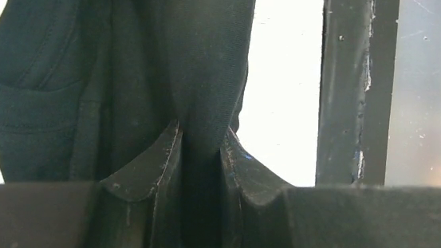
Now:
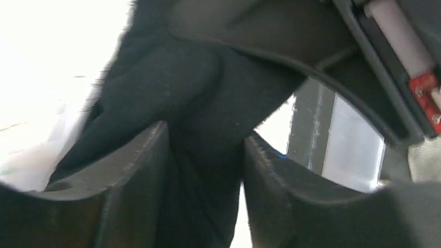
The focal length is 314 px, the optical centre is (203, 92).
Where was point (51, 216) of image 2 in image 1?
on the gripper
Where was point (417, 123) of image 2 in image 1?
out of view
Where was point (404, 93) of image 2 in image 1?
out of view
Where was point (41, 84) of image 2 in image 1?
out of view
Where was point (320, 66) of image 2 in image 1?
moved
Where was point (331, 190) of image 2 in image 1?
on the gripper
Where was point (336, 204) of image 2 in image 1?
on the gripper
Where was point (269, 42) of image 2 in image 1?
out of view
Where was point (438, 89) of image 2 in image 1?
out of view
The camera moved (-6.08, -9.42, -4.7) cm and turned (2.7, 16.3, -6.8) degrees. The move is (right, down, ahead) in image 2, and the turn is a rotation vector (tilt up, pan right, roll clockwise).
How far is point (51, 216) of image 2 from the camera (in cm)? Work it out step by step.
Match in image 1: it moves with the camera, so can't triangulate
Depth by eye ≈ 4.5 cm
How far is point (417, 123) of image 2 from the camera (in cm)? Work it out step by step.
Match in image 1: out of view, so can't triangulate
Depth by eye ≈ 10.3 cm
